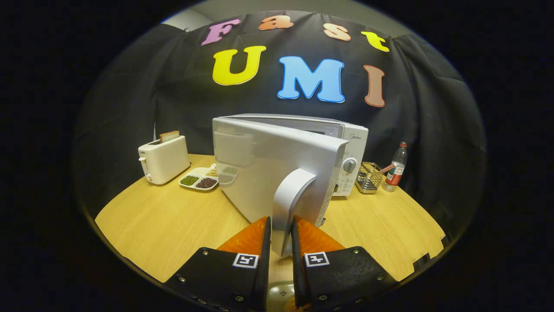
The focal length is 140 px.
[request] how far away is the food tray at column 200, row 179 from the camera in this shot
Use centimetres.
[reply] 44.5cm
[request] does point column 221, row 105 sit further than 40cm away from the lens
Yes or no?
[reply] Yes
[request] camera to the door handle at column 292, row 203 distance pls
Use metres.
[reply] 0.112m
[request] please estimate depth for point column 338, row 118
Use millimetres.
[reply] 661mm
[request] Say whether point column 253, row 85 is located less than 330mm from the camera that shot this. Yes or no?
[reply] No
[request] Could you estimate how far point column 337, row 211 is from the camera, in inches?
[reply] 13.3in
